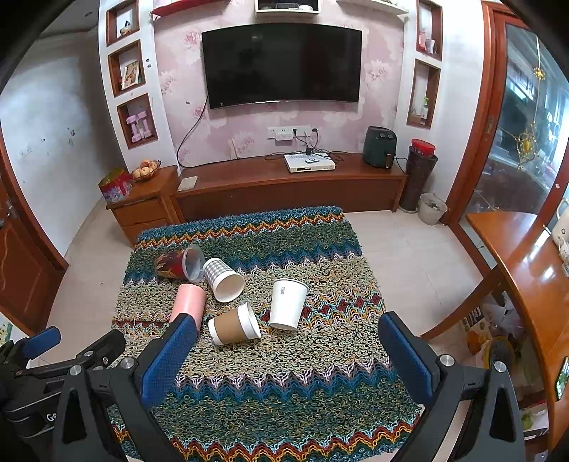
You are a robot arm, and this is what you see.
<question>What is the distance between the camera and the dark appliance at (381, 146)?
1: 1.40 m
2: 0.68 m
3: 0.33 m
4: 0.16 m</question>
<answer>1</answer>
<question>Depth order question: does the white paper cup at (287, 303) come after the white set-top box at (309, 163) going away from the camera?
1: Yes
2: No</question>
<answer>2</answer>
<question>Is it the case that the grey checked paper cup at (224, 279) lies farther from the camera than the spot at pixel (304, 251)?
1: No
2: Yes</question>
<answer>1</answer>
<question>Give the depth of the brown-sleeved paper cup at (234, 324) relative to the camera.
1: 0.36 m
2: 0.08 m
3: 0.17 m</question>
<answer>1</answer>
<question>Looking at this photo, would you say the wooden TV bench at (291, 184) is nearer to the camera than the pink steel tumbler at (189, 301)?
1: No
2: Yes</question>
<answer>1</answer>
<question>How far does the white set-top box at (309, 163) sit from the white paper cup at (287, 303)?
1: 1.94 m
2: 1.27 m
3: 2.95 m</question>
<answer>2</answer>
